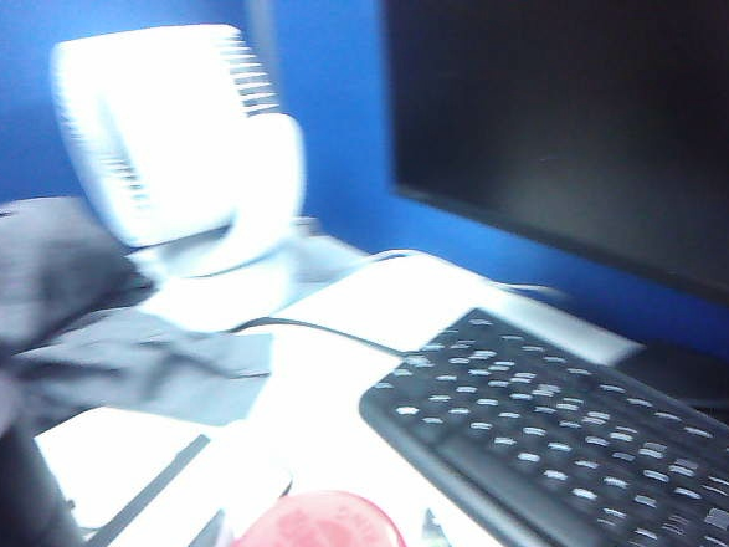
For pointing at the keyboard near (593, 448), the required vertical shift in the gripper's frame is down.
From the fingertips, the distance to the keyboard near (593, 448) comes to 30.8 cm.
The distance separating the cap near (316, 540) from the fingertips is 1.0 cm.
